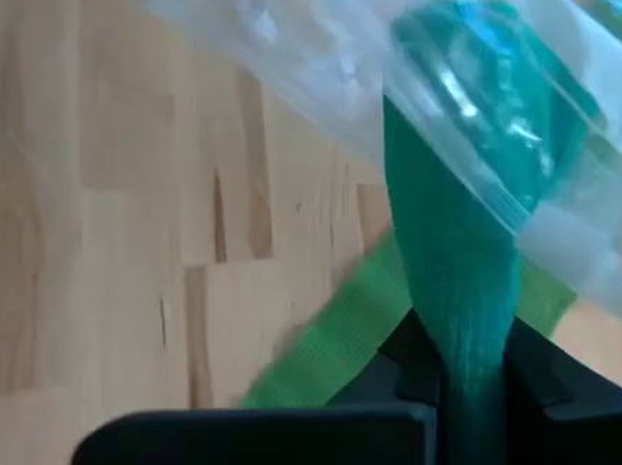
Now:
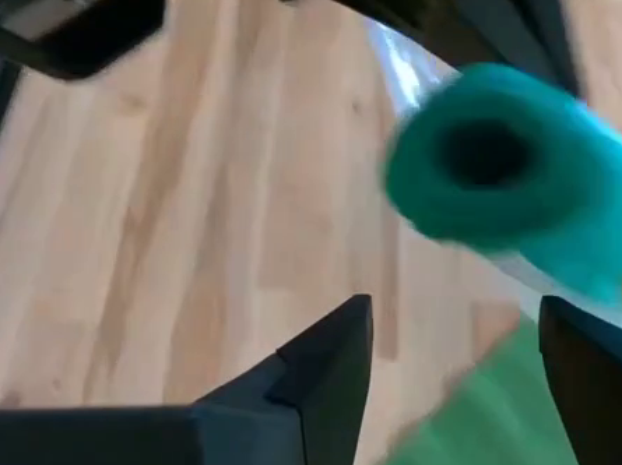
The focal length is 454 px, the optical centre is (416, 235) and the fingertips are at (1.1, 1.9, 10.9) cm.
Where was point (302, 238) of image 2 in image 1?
[135, 121]
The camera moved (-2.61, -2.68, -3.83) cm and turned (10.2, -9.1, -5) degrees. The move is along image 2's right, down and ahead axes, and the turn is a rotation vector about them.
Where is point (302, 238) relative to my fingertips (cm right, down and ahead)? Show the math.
Same point in image 1: (135, 121)
Lens distortion: small
Without the rotation = (135, 121) rotated by (-10.2, 9.1, 5) degrees = (239, 191)
Disparity in x = 239 - 302 = -63 px
Pixels from centre = 239 - 416 = -177 px
Depth = (focal length × move right - pixels from centre × move ahead) / disparity = (454 × (-2.61) - (-177) × (-3.83)) / (-63) = (-1184.94 - 677.91) / (-63) = -1862.85 / (-63) = 29.6 cm
Right of the camera = (x - centre x) × depth / focal length = (302 - 416) × 29.6 / 454 = -7.4 cm
Down from the camera = (y - centre y) × depth / focal length = (238 - 235) × 29.6 / 454 = 0.2 cm
Offset = (right, down, depth) - fingertips = (-7.4, 0.2, 29.6) - (1.1, 1.9, 10.9) = (-8.5, -1.7, 18.7) cm
Would the fingertips close on that exact spot? no
